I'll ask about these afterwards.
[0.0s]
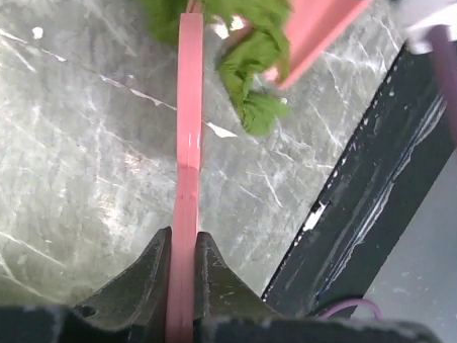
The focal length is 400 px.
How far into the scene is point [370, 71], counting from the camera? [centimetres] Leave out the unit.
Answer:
33.7
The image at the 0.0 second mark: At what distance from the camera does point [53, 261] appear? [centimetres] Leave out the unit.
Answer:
28.6
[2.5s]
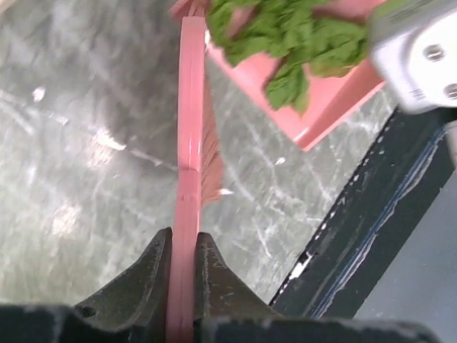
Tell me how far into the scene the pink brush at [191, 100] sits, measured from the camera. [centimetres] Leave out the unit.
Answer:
15.5
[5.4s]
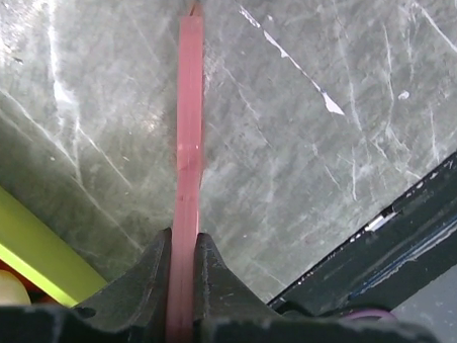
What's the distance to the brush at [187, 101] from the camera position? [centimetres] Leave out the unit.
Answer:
16.0
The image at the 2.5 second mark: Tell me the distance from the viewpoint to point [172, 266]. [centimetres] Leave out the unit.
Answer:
10.2
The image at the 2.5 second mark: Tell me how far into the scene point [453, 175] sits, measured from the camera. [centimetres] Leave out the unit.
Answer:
41.6
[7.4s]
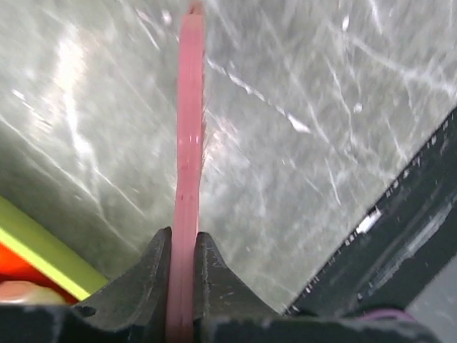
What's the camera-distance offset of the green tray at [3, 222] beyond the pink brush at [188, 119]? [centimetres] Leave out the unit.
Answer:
10.5
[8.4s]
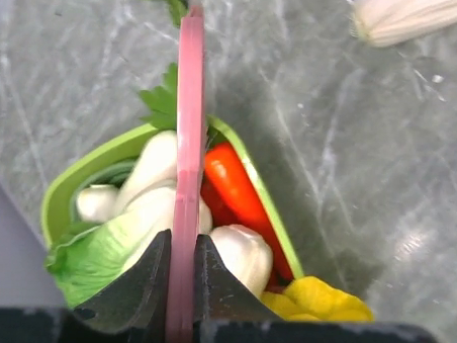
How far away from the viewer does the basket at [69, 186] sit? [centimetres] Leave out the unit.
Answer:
45.6
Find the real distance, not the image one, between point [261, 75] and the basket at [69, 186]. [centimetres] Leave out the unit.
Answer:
25.5
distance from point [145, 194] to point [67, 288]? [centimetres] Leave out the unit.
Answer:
11.7
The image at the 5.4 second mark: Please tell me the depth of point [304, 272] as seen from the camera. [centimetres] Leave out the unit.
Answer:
37.6
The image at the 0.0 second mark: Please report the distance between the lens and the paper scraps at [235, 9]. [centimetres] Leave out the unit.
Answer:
26.0
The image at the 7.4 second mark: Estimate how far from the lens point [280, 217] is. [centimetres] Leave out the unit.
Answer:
37.9
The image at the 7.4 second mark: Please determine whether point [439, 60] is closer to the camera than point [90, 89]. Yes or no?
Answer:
No
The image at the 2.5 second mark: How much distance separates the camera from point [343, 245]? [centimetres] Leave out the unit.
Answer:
38.4
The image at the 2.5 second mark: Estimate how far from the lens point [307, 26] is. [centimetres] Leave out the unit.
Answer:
25.7
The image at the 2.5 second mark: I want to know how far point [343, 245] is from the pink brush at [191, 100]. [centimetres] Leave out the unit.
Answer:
27.8
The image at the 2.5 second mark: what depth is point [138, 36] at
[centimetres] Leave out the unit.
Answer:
23.3
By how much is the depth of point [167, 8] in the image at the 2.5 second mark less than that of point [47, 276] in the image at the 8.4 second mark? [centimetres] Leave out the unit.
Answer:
34.3
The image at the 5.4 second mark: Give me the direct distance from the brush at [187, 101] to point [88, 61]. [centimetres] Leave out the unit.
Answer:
11.4
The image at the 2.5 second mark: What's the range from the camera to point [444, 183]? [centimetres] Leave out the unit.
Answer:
41.5
